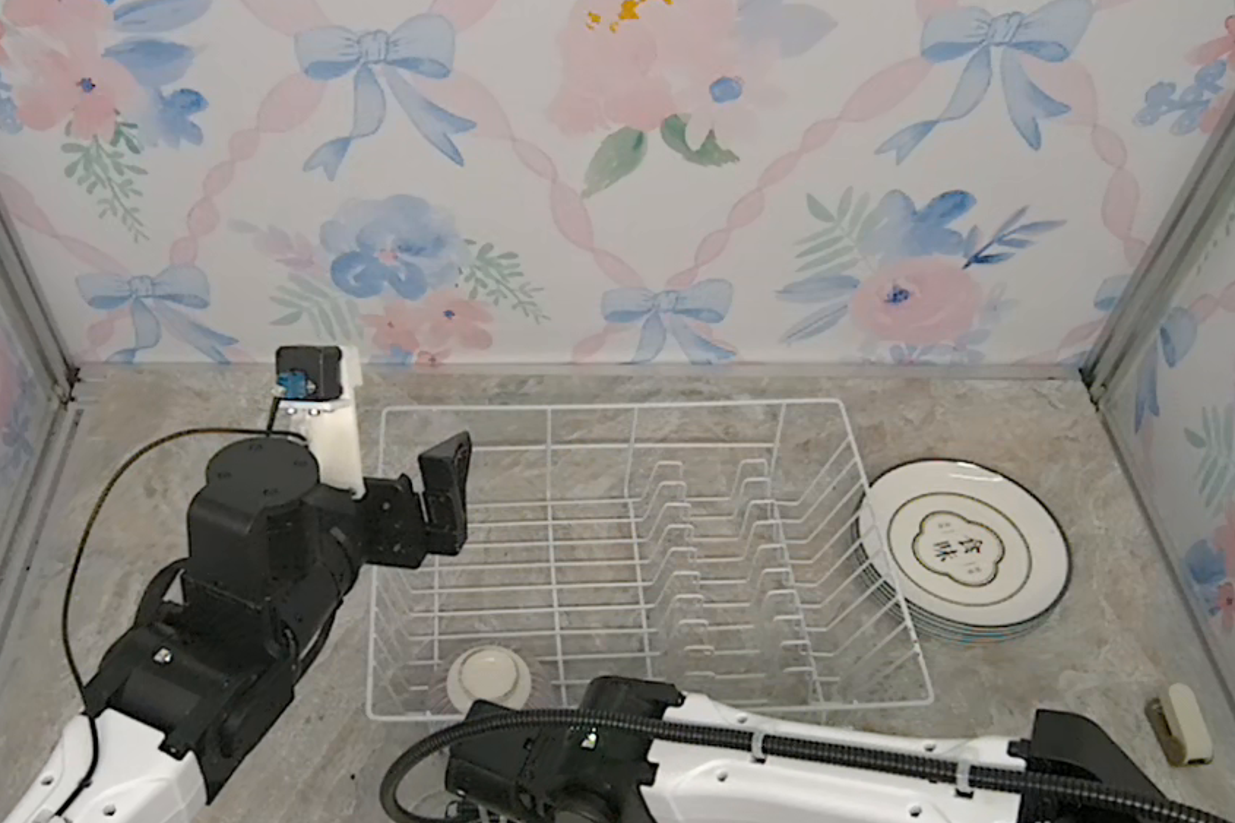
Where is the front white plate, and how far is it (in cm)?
(963, 543), 104.8 cm
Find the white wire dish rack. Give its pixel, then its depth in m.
(715, 556), 1.081 m
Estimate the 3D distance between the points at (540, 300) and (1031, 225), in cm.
51.2
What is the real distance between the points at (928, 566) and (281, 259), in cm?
72.3
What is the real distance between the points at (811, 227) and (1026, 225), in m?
0.220
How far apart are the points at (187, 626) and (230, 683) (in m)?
0.062
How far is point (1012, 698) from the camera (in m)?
0.977
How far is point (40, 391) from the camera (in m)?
1.249
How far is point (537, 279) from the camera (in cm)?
117.9
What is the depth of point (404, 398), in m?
1.208
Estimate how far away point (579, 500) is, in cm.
111.8
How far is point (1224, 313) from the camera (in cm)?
107.0
